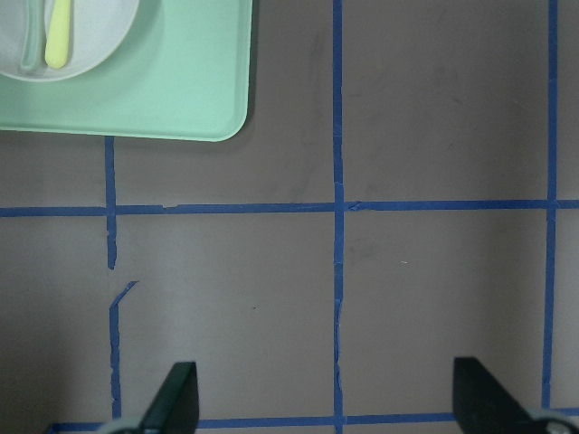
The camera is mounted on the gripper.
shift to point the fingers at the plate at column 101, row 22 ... 21.4cm to the left; 23.4cm up
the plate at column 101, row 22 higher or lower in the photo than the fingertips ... higher
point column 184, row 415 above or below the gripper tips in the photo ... below
